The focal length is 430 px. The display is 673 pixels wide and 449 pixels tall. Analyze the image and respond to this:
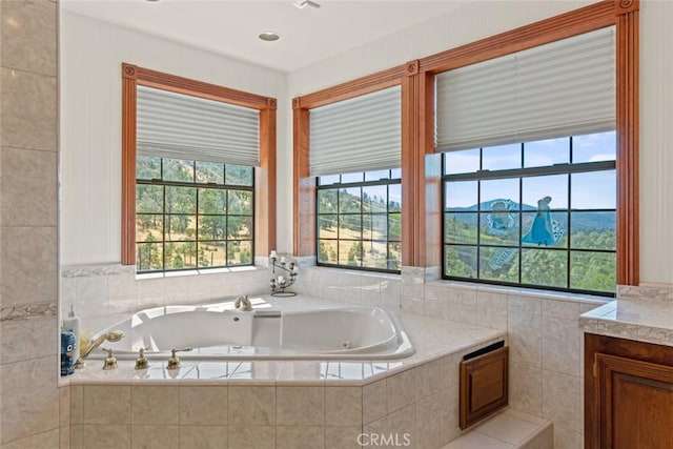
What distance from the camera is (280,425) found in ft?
5.85

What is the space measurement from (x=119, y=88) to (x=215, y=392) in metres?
2.48

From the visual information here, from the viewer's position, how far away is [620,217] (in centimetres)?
224

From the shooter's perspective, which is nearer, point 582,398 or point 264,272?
point 582,398

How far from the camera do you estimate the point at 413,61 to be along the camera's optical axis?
3.17 meters

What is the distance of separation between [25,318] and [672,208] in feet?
9.69

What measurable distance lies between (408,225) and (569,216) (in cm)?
107

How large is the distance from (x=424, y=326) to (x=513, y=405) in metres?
0.69

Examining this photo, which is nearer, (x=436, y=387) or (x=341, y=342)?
(x=436, y=387)

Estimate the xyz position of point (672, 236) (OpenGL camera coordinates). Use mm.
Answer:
(1640, -56, -2096)

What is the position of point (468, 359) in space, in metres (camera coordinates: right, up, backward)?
(0.73, -0.74, -2.36)

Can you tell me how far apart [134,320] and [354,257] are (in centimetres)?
185

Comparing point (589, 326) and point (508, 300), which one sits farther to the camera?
point (508, 300)

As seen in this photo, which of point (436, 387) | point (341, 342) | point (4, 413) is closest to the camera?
point (4, 413)

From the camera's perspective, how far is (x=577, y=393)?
2.34m

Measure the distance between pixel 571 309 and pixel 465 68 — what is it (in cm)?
172

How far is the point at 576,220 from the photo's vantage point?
2.56 metres

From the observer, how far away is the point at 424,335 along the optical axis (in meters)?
2.54

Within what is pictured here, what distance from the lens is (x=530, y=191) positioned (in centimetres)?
276

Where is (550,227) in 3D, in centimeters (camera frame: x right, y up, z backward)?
(133, -2, -267)

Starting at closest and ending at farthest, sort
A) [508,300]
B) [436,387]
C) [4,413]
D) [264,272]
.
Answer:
[4,413]
[436,387]
[508,300]
[264,272]

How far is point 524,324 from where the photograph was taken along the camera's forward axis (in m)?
2.56

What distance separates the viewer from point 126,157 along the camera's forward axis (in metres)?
3.22
